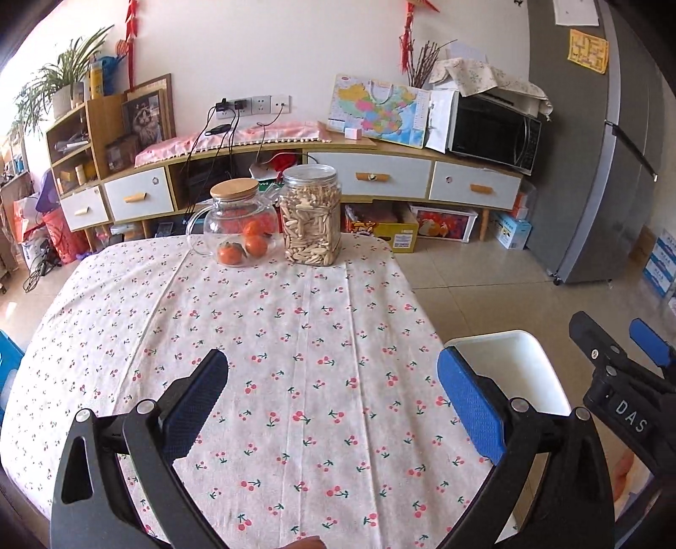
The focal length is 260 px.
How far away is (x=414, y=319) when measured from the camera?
1.148 feet

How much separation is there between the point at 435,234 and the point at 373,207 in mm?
315

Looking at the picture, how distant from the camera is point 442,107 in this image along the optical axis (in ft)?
2.53

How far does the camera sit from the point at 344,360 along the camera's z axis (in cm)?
29.3

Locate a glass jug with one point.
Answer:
(237,228)

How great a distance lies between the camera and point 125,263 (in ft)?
1.39

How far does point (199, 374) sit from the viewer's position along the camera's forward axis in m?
0.08

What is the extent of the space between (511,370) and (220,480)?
0.52 m

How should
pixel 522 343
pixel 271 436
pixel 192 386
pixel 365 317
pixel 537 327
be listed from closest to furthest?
pixel 192 386 → pixel 271 436 → pixel 365 317 → pixel 522 343 → pixel 537 327

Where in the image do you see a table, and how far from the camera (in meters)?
(296, 338), 0.317 meters

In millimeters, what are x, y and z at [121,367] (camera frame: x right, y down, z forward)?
(-283, 118, 247)

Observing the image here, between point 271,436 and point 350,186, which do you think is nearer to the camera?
point 271,436

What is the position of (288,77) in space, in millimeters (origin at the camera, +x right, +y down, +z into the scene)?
(-189, -862, 857)

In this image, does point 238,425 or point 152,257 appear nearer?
point 238,425

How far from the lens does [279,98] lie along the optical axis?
0.91 metres

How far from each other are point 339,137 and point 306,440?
38.36 inches

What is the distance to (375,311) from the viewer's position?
35.4cm

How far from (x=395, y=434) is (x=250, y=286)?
0.29 m

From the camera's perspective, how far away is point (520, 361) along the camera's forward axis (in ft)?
1.28
